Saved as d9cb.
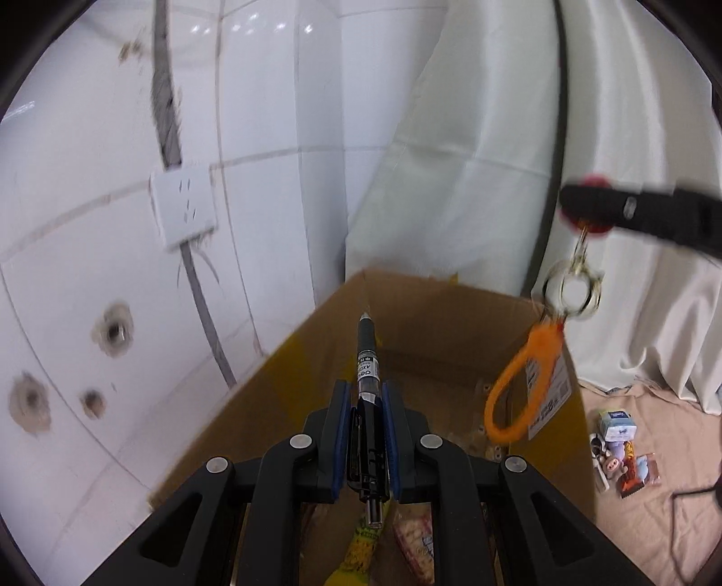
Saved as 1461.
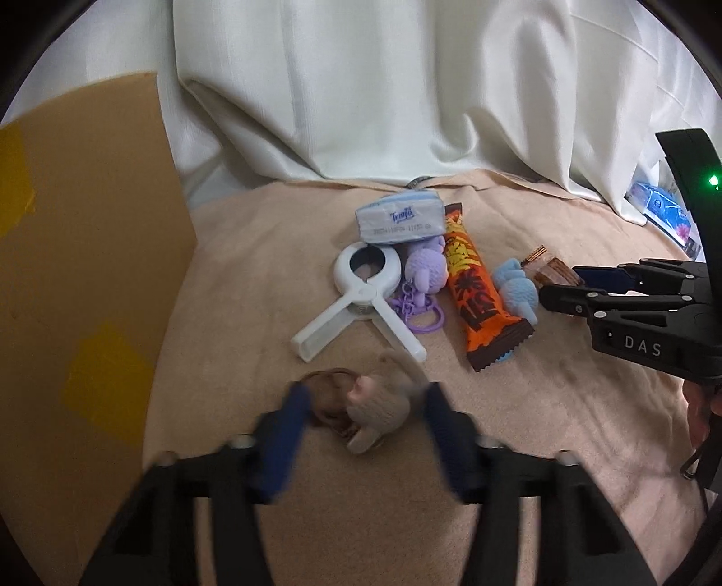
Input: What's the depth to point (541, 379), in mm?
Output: approximately 126 mm
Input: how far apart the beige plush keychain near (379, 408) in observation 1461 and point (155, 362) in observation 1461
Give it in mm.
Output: approximately 133 mm
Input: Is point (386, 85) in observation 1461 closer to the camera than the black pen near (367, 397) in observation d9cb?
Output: no
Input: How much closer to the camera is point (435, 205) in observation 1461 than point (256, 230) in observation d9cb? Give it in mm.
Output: 179 mm
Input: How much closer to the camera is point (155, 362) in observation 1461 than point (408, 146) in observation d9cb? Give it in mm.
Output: 117 mm
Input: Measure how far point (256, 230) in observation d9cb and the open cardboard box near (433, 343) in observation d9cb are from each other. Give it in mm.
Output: approximately 269 mm
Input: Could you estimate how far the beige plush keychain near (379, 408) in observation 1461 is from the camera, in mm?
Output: approximately 106 mm
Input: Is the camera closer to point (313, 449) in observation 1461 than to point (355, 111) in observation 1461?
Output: yes
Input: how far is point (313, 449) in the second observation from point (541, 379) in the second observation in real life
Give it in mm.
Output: approximately 121 mm
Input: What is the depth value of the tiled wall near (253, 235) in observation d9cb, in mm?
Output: approximately 327 mm
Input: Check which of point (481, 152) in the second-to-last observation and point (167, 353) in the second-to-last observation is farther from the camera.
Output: point (167, 353) in the second-to-last observation
